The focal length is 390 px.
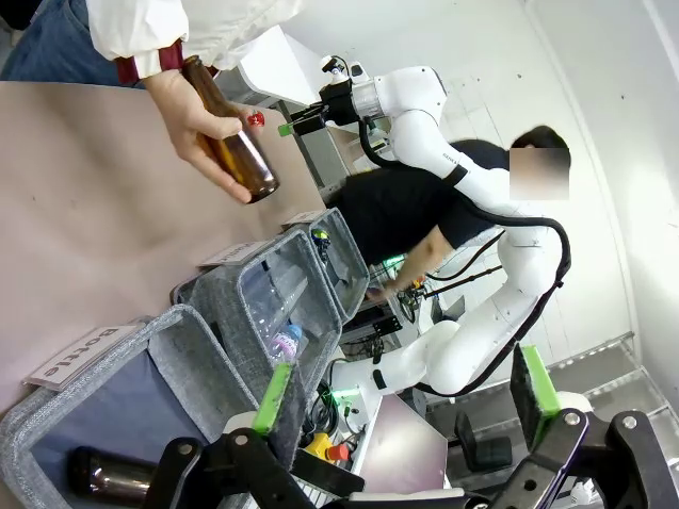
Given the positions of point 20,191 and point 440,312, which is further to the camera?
point 440,312

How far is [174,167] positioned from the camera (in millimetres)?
596

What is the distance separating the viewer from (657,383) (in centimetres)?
261.5

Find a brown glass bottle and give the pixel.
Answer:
(236,159)

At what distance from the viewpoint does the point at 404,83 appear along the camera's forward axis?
0.700 metres

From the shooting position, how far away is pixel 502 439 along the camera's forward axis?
2.678m

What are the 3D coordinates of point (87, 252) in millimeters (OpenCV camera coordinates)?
(-299, -3, 392)

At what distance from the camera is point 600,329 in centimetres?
326.9

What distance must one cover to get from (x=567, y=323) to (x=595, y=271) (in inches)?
23.55

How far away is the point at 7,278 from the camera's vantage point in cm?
28.4

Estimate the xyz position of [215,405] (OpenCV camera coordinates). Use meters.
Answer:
(-0.164, 0.199, 0.468)

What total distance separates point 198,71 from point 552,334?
397.4 cm

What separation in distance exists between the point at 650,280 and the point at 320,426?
125.19 inches

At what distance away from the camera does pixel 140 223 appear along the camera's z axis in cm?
49.0

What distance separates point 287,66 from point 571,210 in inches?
117.44

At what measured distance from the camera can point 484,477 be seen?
260.8 cm

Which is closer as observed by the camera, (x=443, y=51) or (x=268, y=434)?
(x=268, y=434)

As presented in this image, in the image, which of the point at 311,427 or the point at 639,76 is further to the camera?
the point at 639,76
